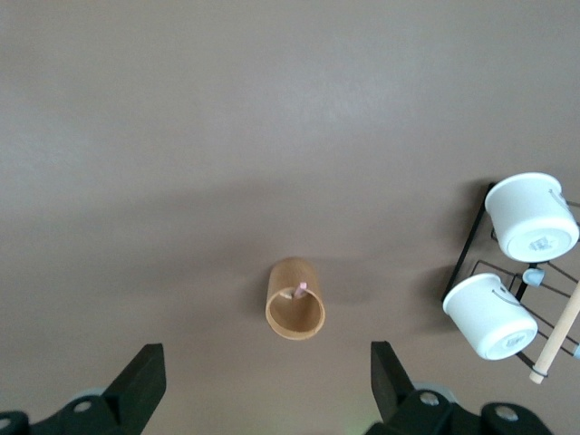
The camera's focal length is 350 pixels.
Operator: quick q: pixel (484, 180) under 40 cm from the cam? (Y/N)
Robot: N
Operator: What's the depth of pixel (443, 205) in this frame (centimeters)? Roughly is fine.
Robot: 58 cm
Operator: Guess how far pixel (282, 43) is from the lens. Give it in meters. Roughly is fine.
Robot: 0.51 m
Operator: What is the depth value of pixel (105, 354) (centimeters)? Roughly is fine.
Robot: 62 cm
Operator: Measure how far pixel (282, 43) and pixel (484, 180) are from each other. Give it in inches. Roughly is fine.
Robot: 15 in
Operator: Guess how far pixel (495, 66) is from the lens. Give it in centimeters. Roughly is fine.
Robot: 53 cm
